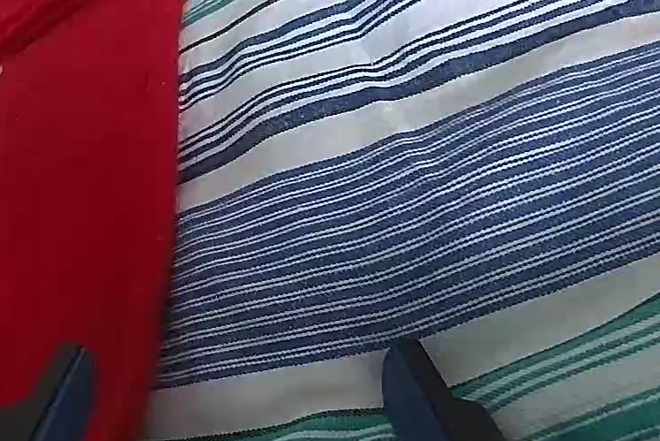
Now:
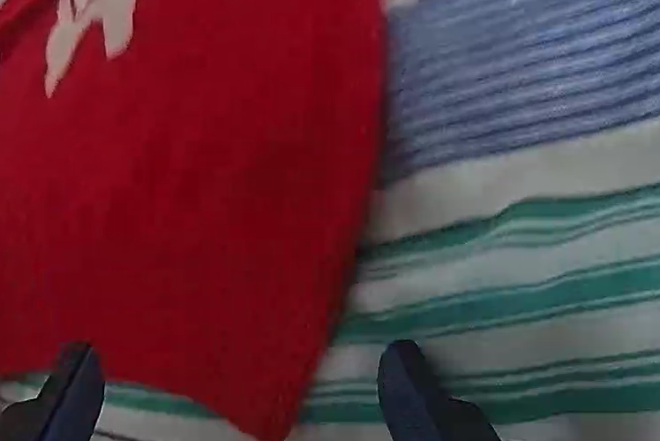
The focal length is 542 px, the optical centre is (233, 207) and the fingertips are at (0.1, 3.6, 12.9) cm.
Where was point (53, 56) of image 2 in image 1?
out of view
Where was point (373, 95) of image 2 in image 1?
[164, 298]
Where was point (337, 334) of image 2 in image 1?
out of view
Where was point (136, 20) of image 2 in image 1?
out of view
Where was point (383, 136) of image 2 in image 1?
[164, 341]
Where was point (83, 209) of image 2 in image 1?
out of view
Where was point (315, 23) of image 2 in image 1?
[119, 214]
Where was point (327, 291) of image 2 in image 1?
out of view
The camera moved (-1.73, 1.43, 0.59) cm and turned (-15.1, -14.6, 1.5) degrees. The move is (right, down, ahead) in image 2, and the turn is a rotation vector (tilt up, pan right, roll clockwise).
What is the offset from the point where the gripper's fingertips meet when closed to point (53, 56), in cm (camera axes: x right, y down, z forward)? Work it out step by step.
Match in image 1: out of view, so can't triangulate
Depth by eye ~ 28.6 cm
Right of the camera ~ -10.2 cm
Down from the camera ~ -8.5 cm
Offset = (right, down, depth) - fingertips = (-10.2, -8.5, 28.6) - (0.1, 3.6, 12.9) = (-10.3, -12.1, 15.7) cm
If I closed now, would that point be between the fingertips? no
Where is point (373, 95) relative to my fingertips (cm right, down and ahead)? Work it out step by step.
Match in image 1: (164, 298)
Lens distortion: too large to triangulate
Depth by eye ~ 12.6 cm
Right of the camera ~ 3.4 cm
Down from the camera ~ -2.7 cm
Offset = (right, down, depth) - fingertips = (3.4, -2.7, 12.6) - (0.1, 3.6, 12.9) = (3.3, -6.3, -0.3) cm
If I closed now, would that point be between the fingertips? no
